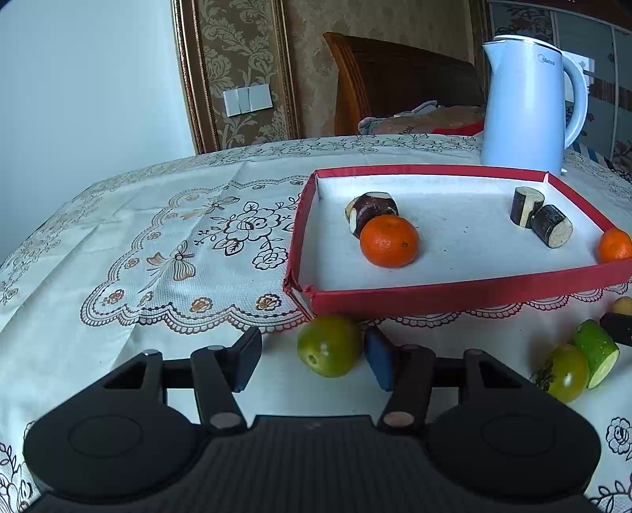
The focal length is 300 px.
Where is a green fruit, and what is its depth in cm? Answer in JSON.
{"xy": [330, 342], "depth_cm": 14.0}
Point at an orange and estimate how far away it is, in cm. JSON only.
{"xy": [389, 241], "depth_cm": 20.4}
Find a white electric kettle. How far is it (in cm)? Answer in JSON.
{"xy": [525, 134], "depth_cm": 32.2}
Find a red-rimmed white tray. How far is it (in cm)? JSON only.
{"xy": [477, 261], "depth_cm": 21.6}
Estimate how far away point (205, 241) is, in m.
0.282
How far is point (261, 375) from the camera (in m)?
0.156
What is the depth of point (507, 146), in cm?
35.1
